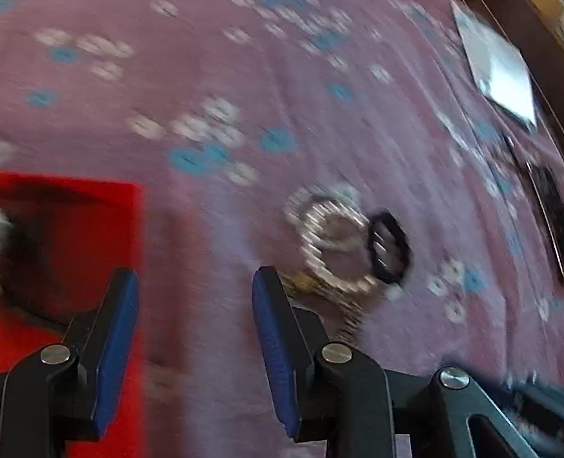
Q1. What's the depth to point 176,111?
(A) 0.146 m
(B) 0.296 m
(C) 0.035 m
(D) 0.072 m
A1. B

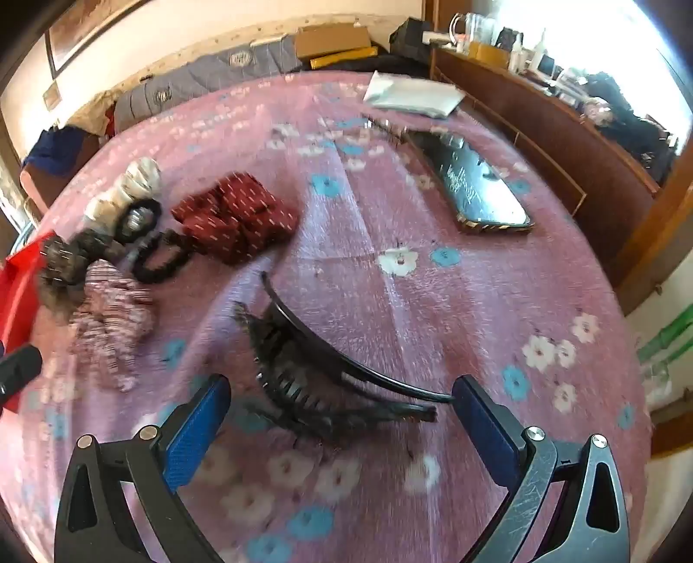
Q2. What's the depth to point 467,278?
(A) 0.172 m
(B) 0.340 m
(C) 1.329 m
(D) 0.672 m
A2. A

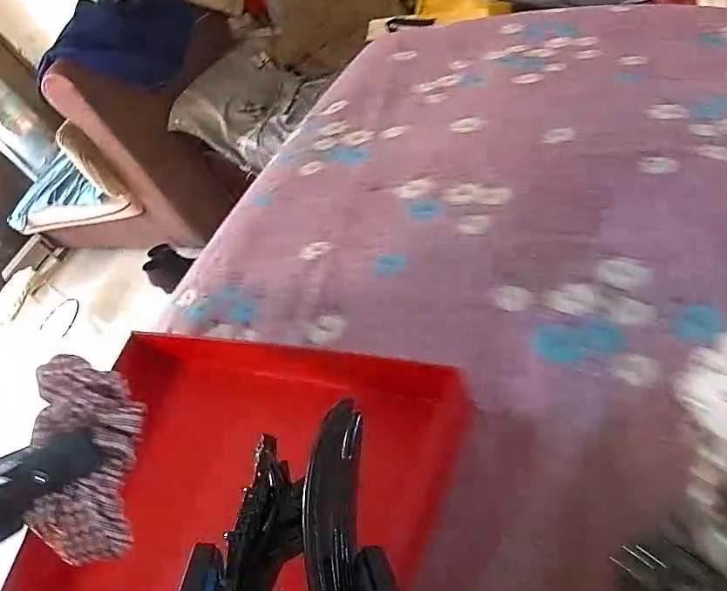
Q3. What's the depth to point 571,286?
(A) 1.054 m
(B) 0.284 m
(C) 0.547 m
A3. B

